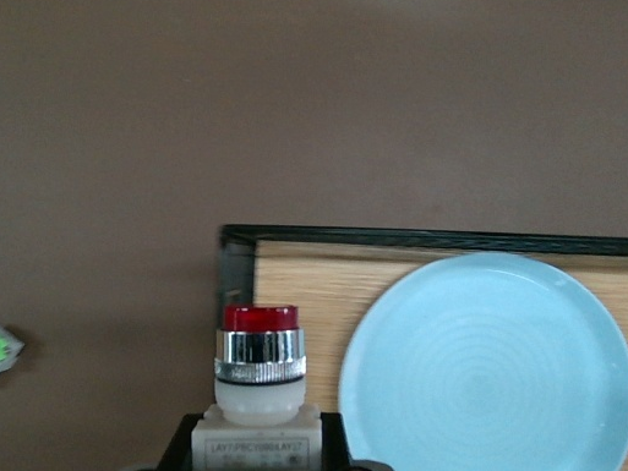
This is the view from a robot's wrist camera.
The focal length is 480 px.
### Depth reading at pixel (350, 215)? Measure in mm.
476 mm.

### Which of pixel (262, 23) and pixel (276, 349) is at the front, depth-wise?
Pixel (276, 349).

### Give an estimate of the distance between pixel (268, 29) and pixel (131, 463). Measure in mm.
461 mm.

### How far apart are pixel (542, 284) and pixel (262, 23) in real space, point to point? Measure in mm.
358 mm.

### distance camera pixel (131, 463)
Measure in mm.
463 mm.

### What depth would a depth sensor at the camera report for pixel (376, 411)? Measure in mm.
312 mm.

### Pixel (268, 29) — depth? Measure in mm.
483 mm.

